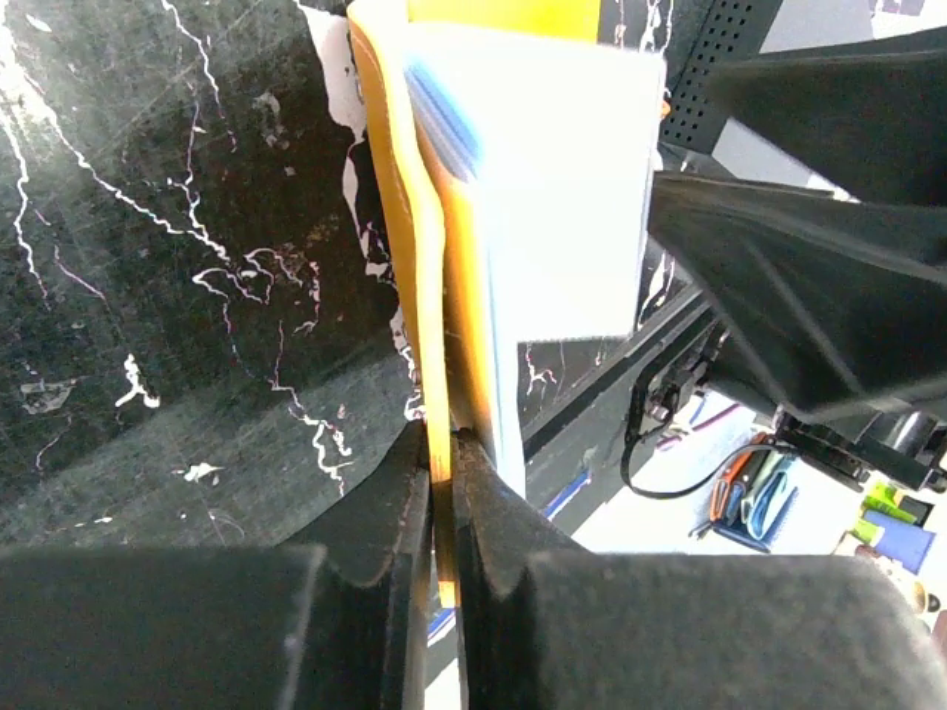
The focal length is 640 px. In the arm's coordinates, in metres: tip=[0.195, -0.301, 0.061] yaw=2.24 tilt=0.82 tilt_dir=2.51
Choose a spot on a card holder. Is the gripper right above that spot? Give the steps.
Card holder: at (431, 283)
Where the gripper would land: (313, 348)
Offset right in the picture ≈ -0.017 m, after correcting for the viewing angle (in raw pixels, the point is right of the landing spot)
Offset up in the picture ≈ 0.056 m
Picture right, in the arm's axes = (cos(yaw), sin(yaw)) = (cos(2.24), sin(2.24)) = (-0.620, 0.784)
Picture up, in the arm's axes = (-sin(yaw), cos(yaw)) = (-0.784, -0.620)
Move = offset right · picture right + offset up · picture up = -0.017 · (-0.620, 0.784) + 0.056 · (-0.784, -0.620) = (-0.033, -0.048) m
New position = tip + move = (0.195, -0.301) + (-0.033, -0.048) = (0.162, -0.349) m
Distance to move = √((-0.033)² + (-0.048)²) = 0.058 m
Lined up (within 0.02 m)? 0.058 ≥ 0.02, so no
